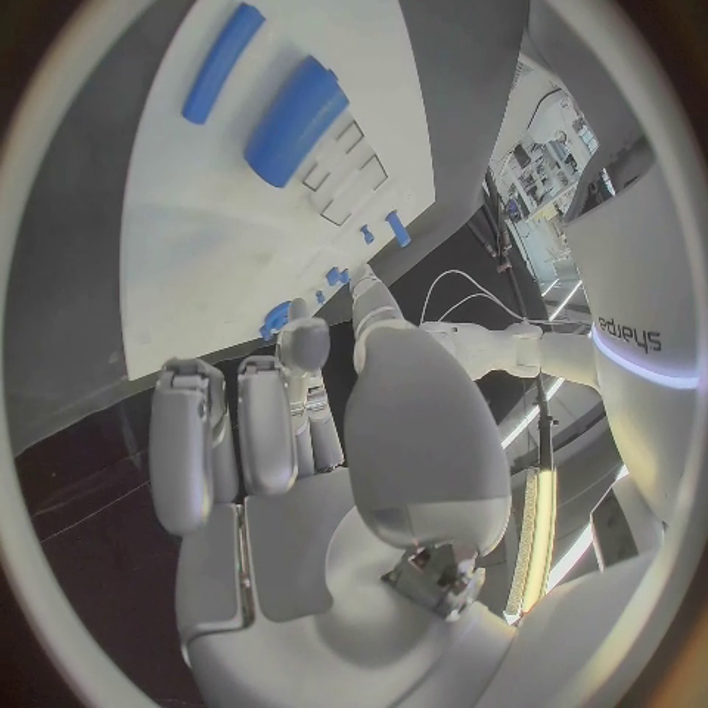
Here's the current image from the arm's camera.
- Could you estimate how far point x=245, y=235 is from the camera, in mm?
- 152 mm
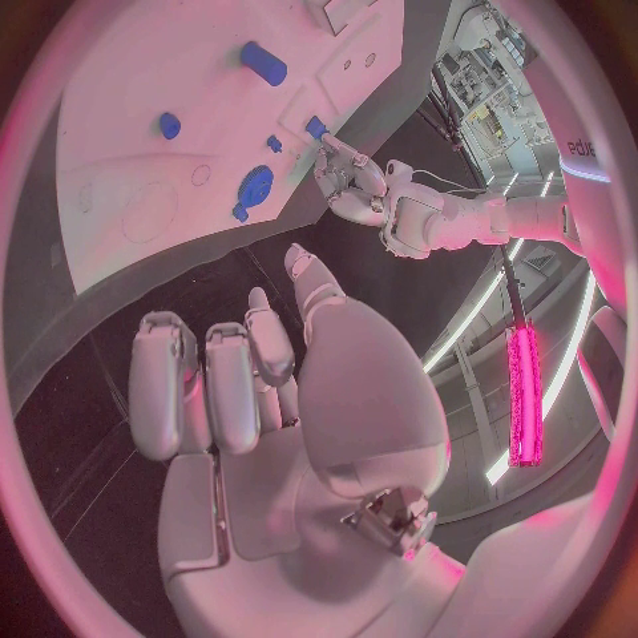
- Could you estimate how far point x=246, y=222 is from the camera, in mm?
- 323 mm
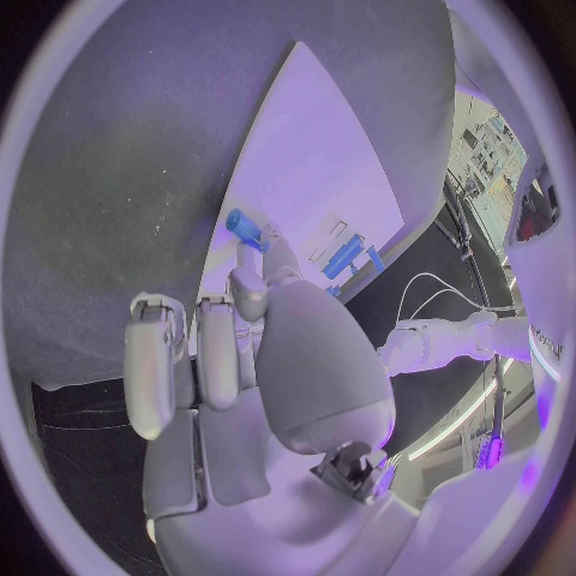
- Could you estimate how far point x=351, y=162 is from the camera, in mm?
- 119 mm
